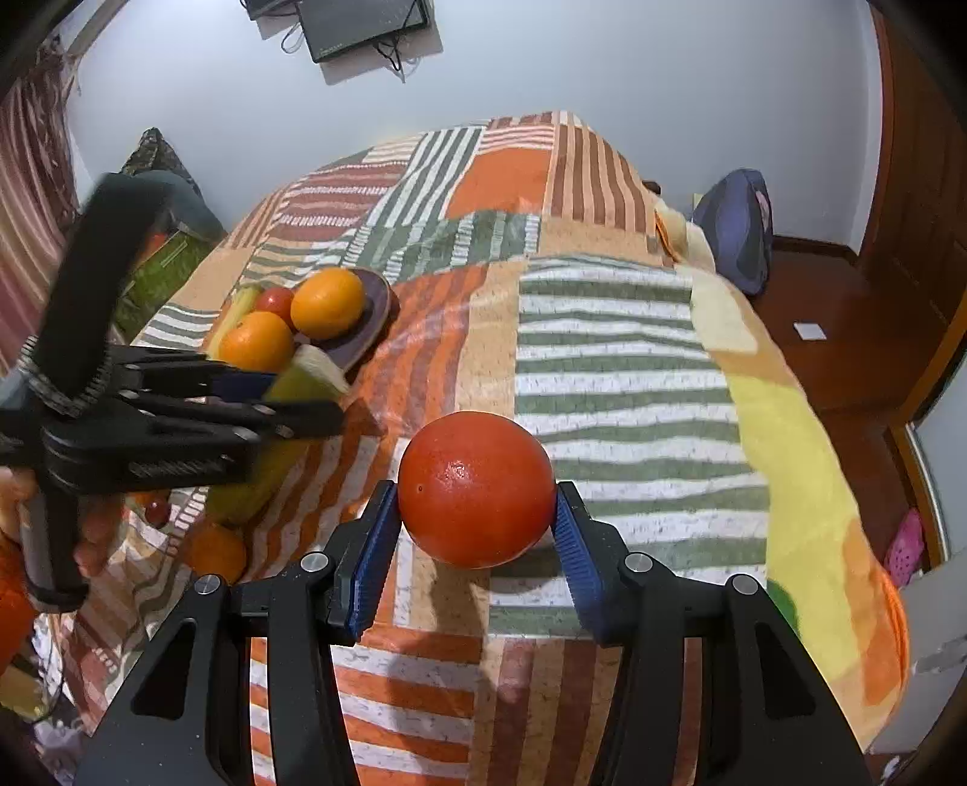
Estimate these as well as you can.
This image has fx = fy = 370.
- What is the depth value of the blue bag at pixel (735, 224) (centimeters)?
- Roughly 89 centimeters.
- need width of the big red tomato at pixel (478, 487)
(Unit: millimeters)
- Close to 47 millimeters.
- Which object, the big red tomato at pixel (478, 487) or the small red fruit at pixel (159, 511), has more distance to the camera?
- The small red fruit is further.
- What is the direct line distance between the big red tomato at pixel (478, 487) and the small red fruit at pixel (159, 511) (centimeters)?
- It's about 26 centimeters.
